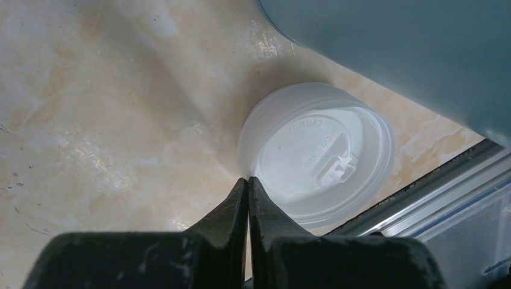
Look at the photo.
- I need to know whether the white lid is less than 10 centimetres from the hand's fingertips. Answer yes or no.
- yes
